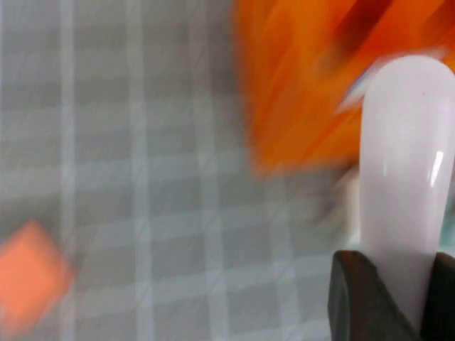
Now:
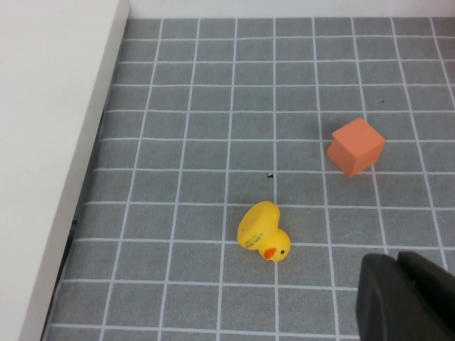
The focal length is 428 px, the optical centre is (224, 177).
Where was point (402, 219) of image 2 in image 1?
out of view
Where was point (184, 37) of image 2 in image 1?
out of view
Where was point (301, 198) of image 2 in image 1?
out of view
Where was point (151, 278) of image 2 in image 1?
out of view
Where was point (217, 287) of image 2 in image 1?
out of view
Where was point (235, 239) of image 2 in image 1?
out of view
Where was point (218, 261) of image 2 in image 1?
out of view
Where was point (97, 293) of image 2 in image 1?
out of view
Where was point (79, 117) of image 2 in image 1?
out of view
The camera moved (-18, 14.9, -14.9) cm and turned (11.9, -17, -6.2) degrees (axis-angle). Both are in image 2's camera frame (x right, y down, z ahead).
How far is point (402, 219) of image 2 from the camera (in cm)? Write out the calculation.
In image 1: out of view, so can't triangulate
Estimated depth ≈ 40.9 cm
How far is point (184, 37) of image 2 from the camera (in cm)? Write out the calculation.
In image 1: out of view, so can't triangulate
Estimated depth ≈ 57.5 cm
